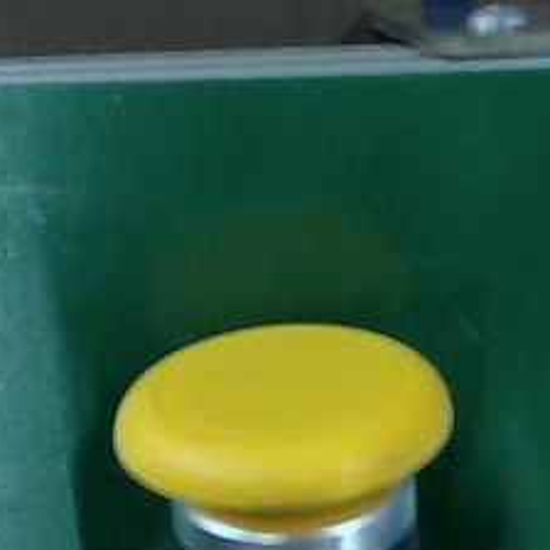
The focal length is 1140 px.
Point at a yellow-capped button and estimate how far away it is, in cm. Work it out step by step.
Pixel: (281, 428)
Endpoints: (116, 427), (450, 427)
Size in the image = 450 - 116 = 334 px
Actual size ≈ 4.1 cm
Distance from the camera = focal length × actual size / size in the image = 1140 × 4.1 / 334 = 14.0 cm
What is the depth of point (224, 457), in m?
0.131
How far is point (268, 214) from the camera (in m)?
0.148
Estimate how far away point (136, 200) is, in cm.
14.9
